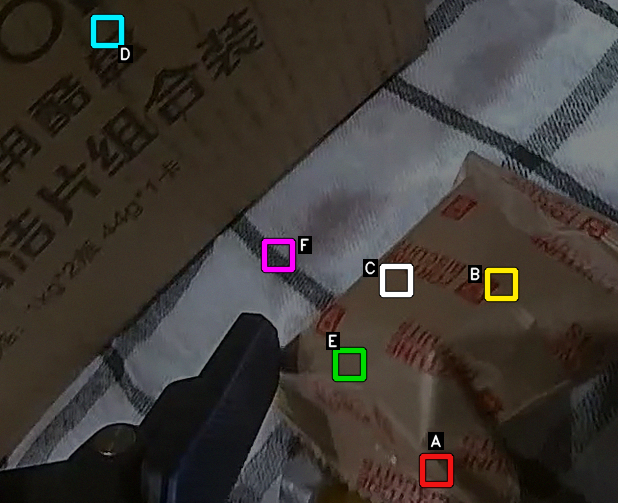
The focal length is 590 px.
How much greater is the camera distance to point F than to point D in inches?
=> 2.4 inches
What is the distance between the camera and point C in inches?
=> 4.5 inches
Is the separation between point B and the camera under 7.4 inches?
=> yes
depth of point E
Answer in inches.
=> 4.2 inches
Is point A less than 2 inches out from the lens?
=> no
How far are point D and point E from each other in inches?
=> 2.9 inches
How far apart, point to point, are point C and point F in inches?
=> 2.0 inches
